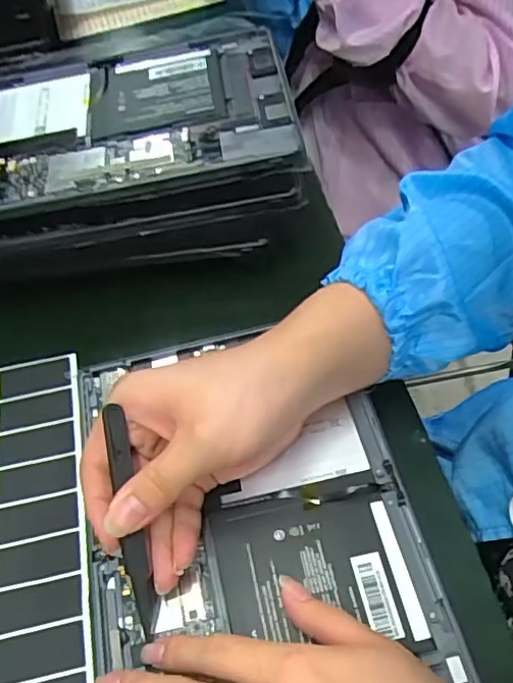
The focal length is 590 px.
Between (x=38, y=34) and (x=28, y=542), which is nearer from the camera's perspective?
(x=28, y=542)

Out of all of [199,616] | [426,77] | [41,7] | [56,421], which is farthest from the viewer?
[41,7]

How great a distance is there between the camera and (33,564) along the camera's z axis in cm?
32.2

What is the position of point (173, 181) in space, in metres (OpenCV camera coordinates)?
(-0.051, -0.093, 0.399)

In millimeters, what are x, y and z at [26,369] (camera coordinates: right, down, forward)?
(-160, 25, 418)

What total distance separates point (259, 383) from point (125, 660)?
0.147 meters

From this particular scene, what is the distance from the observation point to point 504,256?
0.335m

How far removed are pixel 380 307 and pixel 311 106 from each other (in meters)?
0.537

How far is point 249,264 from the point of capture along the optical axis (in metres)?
0.451

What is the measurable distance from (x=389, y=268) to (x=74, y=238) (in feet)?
0.724

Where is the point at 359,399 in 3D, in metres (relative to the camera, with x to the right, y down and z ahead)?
(0.059, 0.036, 0.334)

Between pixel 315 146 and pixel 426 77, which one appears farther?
pixel 315 146

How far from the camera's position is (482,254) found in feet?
1.092

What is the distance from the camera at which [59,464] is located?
14.41 inches

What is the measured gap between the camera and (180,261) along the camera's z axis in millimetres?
442

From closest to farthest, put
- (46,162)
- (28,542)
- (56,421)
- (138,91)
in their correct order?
(28,542), (56,421), (46,162), (138,91)

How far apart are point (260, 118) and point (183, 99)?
0.214ft

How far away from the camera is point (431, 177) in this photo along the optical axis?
0.348 meters

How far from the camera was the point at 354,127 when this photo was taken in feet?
2.449

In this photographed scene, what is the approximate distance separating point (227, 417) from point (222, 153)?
0.685 feet

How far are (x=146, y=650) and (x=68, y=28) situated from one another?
718 millimetres

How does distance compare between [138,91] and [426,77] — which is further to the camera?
[426,77]

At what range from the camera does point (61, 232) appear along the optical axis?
1.387ft
